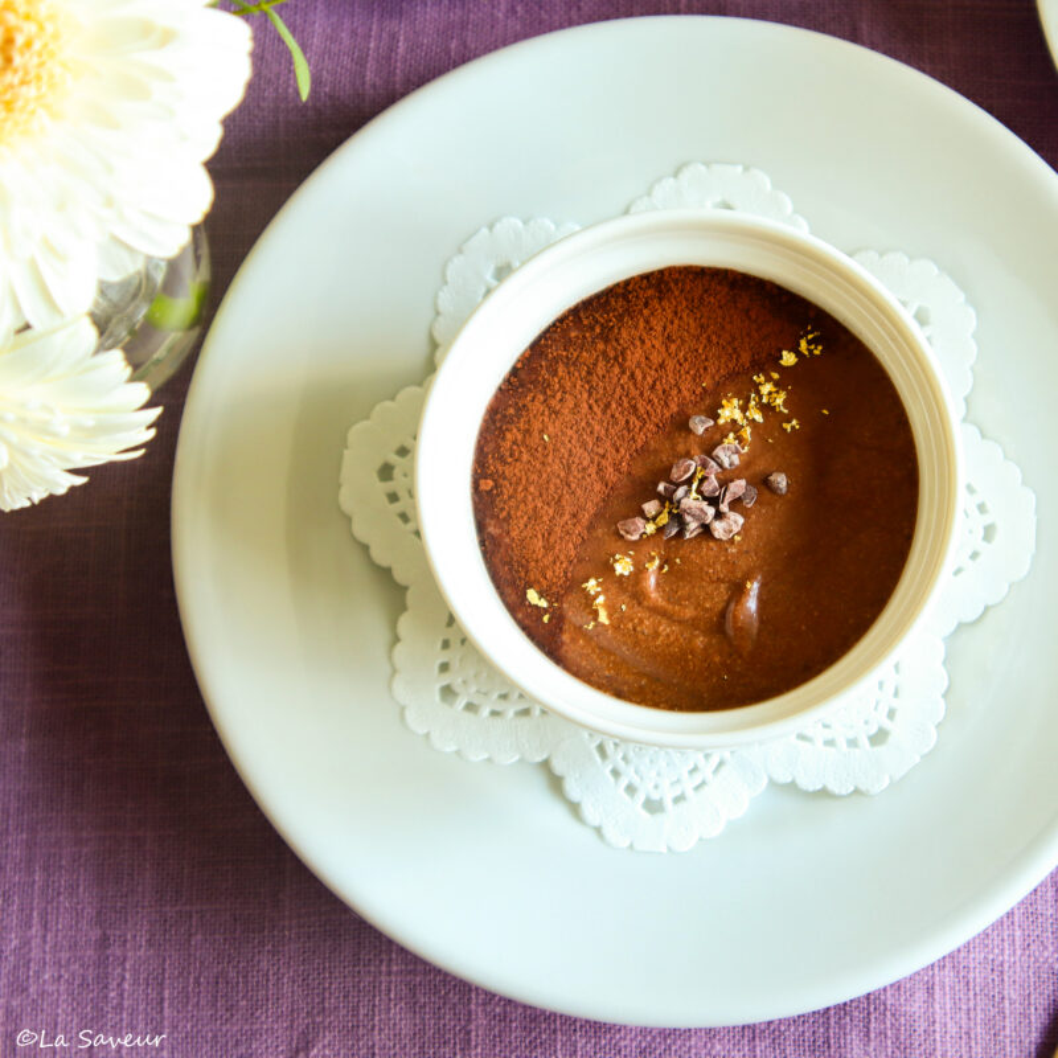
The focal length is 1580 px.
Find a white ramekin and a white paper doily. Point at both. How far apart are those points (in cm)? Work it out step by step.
White ramekin: pixel (566, 290), depth ≈ 25.9 cm
White paper doily: pixel (635, 771), depth ≈ 27.0 cm
Difference in the image plane ≈ 8.1 cm
Depth difference = 27.0 − 25.9 = 1.1 cm
Total distance = √(difference in the image plane² + depth difference²) = √(8.1² + 1.1²) = 8.2 cm
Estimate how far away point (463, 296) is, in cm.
27.3
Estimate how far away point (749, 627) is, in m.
0.26
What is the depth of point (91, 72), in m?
0.20
